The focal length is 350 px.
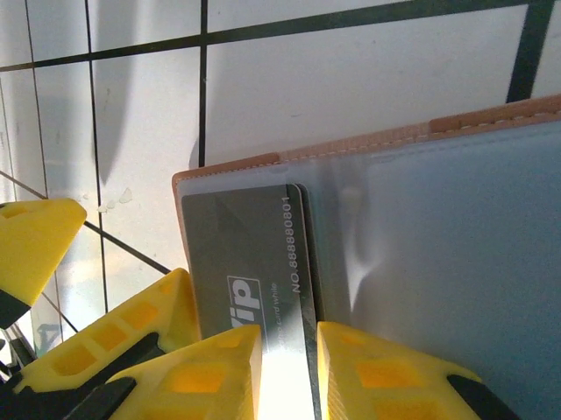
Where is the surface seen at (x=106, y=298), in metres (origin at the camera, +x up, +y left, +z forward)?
(-0.055, 0.113, 0.223)

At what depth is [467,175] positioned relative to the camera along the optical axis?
2.80 inches

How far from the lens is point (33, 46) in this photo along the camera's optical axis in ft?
0.790

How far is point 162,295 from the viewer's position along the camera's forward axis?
0.420 ft

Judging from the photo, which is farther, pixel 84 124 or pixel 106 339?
pixel 84 124

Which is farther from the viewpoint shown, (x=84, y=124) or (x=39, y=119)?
(x=39, y=119)

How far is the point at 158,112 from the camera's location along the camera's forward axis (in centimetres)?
15.0

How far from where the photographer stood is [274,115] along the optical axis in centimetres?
10.7

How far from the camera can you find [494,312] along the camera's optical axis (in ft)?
0.234

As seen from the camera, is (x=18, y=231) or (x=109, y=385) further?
(x=18, y=231)

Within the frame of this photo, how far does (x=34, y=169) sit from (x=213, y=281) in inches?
9.88

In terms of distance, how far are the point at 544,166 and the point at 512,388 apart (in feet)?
0.152

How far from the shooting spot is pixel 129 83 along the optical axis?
163 millimetres

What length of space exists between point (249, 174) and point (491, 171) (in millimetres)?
61

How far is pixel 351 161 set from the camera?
88mm

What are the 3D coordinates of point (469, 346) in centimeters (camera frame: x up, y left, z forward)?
(-2.9, -4.2, 7.6)

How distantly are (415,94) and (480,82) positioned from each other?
1.3cm
